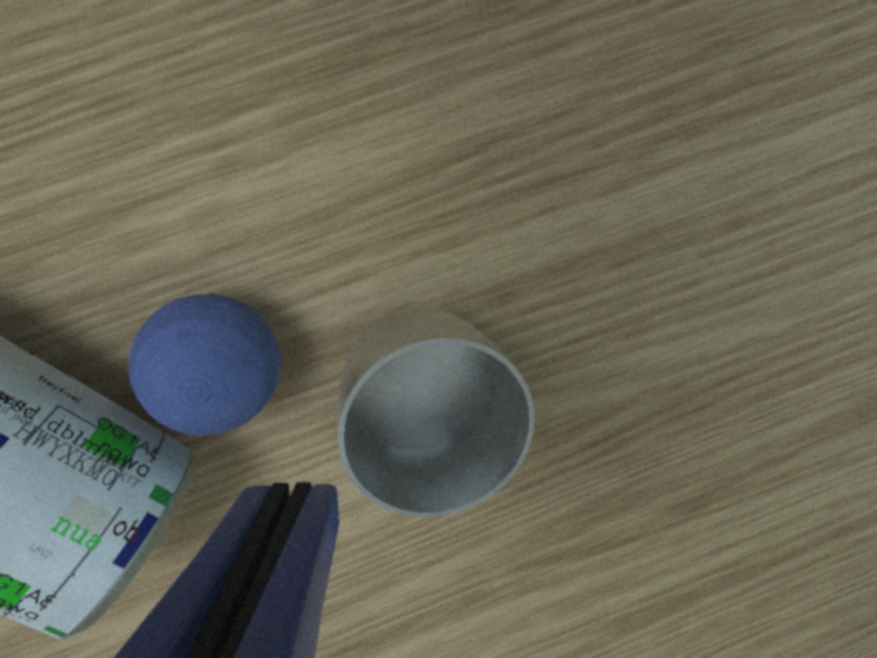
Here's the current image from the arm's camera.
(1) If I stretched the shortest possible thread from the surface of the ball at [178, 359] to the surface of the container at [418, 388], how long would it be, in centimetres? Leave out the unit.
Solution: 2.3
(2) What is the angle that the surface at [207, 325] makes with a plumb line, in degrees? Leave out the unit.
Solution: 38
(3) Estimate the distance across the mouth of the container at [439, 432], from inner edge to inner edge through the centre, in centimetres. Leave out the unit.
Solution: 7.0
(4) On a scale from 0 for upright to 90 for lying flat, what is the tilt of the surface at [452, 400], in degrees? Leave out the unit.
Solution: 90
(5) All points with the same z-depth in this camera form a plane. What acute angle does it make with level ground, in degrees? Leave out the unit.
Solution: 22
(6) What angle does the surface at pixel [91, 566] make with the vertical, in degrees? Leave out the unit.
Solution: 72
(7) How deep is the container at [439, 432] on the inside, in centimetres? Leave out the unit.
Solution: 4.3
